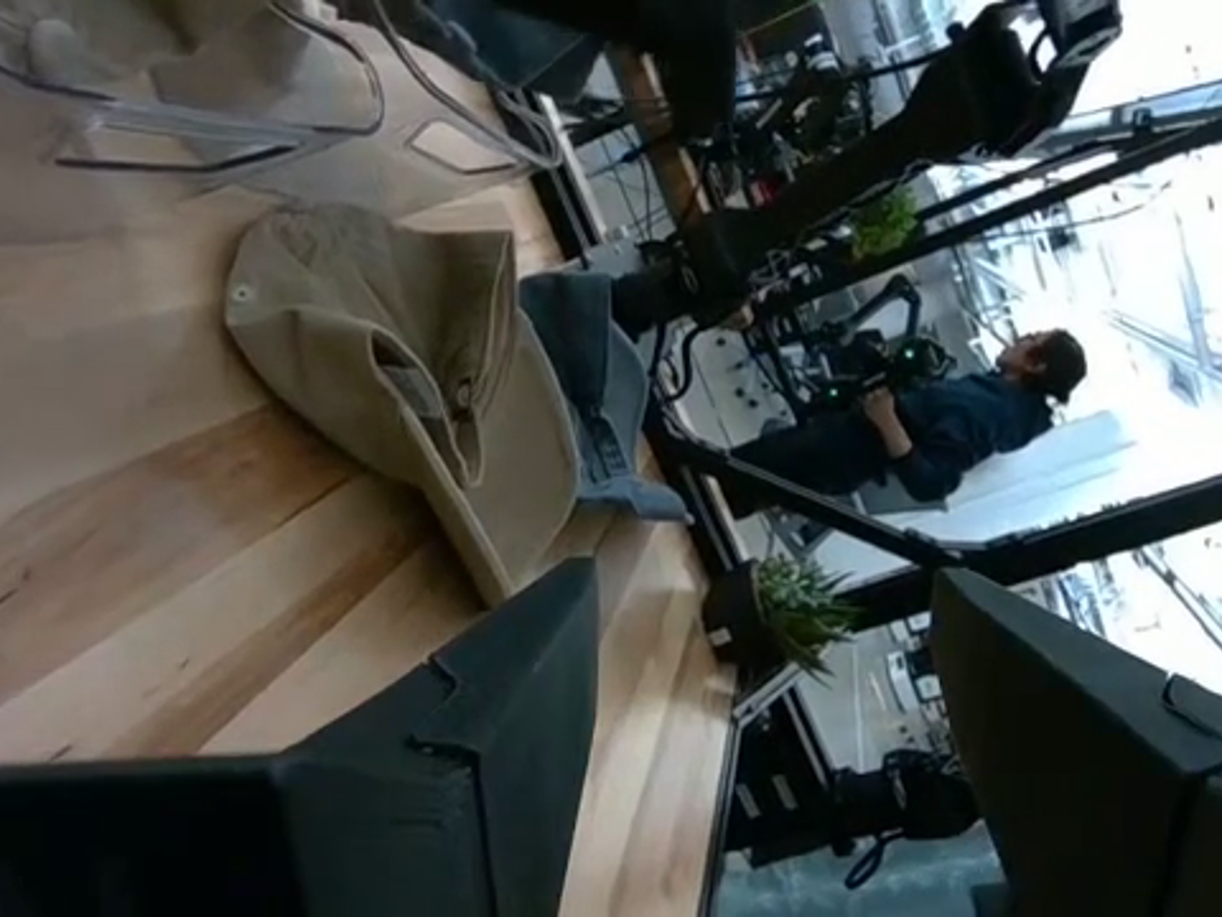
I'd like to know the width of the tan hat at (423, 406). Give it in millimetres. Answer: Best guess: 215 millimetres.
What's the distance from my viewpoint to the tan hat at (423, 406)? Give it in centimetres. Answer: 36 centimetres from the camera.
